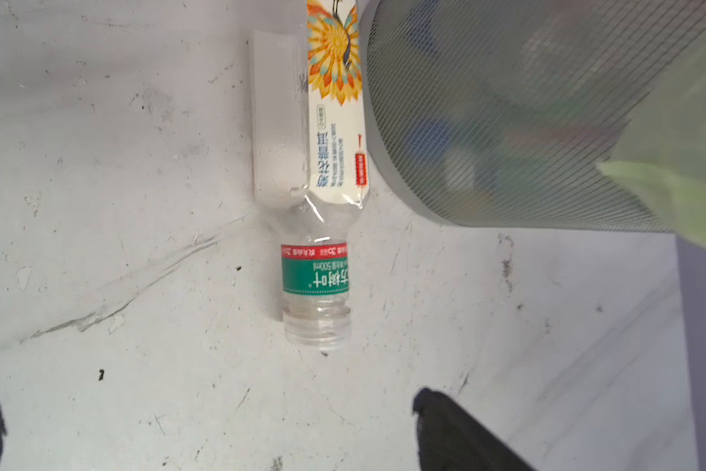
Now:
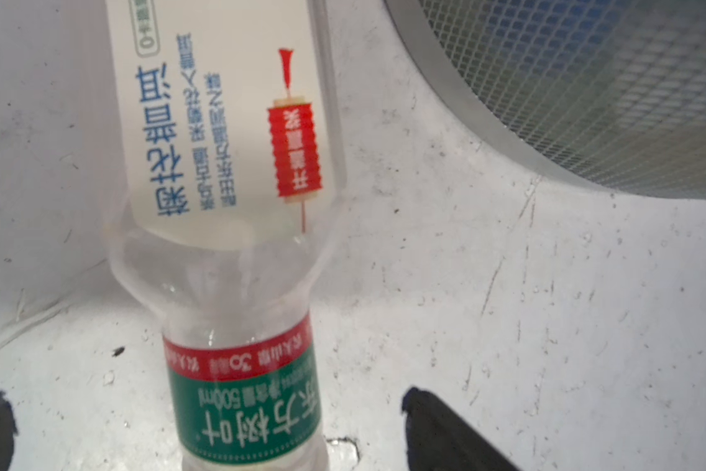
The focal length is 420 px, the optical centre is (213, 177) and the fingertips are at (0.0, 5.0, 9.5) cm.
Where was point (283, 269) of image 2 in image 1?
[350, 214]
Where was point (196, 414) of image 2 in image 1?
[310, 274]
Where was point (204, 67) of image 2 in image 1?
[338, 136]
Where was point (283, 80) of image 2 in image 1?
[358, 145]
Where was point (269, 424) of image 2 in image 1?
[339, 278]
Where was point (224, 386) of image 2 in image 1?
[325, 261]
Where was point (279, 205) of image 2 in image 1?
[355, 188]
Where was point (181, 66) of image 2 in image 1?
[332, 134]
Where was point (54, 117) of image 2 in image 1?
[218, 144]
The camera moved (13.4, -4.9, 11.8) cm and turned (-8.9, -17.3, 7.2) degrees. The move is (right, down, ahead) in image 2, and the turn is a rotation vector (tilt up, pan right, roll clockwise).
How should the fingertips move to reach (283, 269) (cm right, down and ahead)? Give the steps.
In image 1: (350, 214)
Lens distortion: small
With the camera's turn undone = (350, 214) rotated by (8.9, 17.3, -7.2) degrees = (511, 120)
Disparity in x = 511 - 283 = 228 px
Pixels from centre = 511 - 213 = 298 px
Depth = (focal length · move right - pixels from centre · move ahead) / disparity = (420 · 13.4 - 298 · 11.8) / 228 = (5628 - 3516.4) / 228 = 2111.6 / 228 = 9.3 cm
Right of the camera = (x - centre x) · depth / focal length = (283 - 213) · 9.3 / 420 = 1.6 cm
Down from the camera = (y - centre y) · depth / focal length = (269 - 177) · 9.3 / 420 = 2.0 cm
From the fingertips = (right, down, depth) - fingertips = (1.6, 2.0, 9.3) - (0.0, 5.0, 9.5) = (1.6, -3.0, -0.2) cm
If I closed now, would that point be between the fingertips? no
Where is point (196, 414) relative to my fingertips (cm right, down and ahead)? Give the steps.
In image 1: (310, 274)
Lens distortion: small
With the camera's turn undone = (310, 274) rotated by (8.9, 17.3, -7.2) degrees = (463, 192)
Disparity in x = 463 - 196 = 267 px
Pixels from centre = 463 - 213 = 250 px
Depth = (focal length · move right - pixels from centre · move ahead) / disparity = (420 · 13.4 - 250 · 11.8) / 267 = (5628 - 2950) / 267 = 2678 / 267 = 10.0 cm
Right of the camera ≈ -0.4 cm
Down from the camera ≈ 5.3 cm
From the fingertips = (right, down, depth) - fingertips = (-0.4, 5.3, 10.0) - (0.0, 5.0, 9.5) = (-0.4, 0.3, 0.5) cm
If I closed now, would that point be between the fingertips? yes
